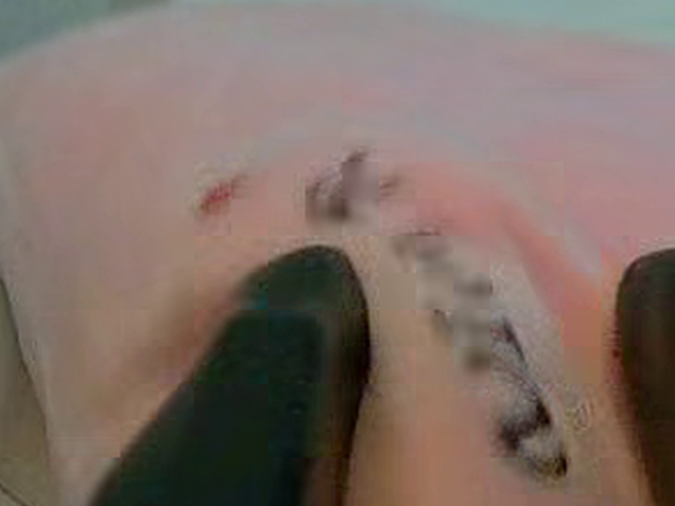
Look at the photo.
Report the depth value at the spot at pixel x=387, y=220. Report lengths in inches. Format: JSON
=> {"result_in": 5.0}
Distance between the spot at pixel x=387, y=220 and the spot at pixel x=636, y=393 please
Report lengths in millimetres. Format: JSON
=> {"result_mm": 45}
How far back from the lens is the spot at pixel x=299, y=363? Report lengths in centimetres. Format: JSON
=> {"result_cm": 7.3}
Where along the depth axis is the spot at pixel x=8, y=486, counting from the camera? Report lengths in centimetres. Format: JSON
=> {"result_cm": 23.1}
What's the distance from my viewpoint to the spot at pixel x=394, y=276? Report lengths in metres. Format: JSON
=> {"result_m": 0.113}
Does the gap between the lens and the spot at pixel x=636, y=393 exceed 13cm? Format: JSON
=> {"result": false}
